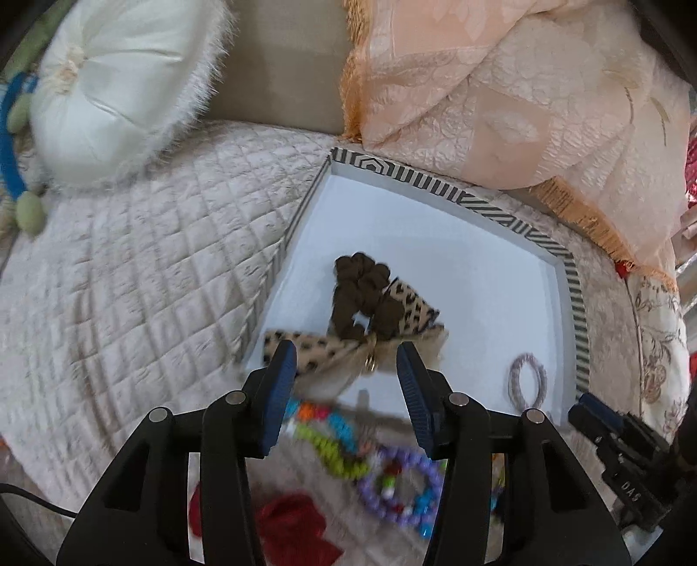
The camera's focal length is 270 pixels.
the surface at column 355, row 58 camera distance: 204 mm.
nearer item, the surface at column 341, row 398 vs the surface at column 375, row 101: The surface at column 341, row 398.
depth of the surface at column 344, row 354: 172 mm.
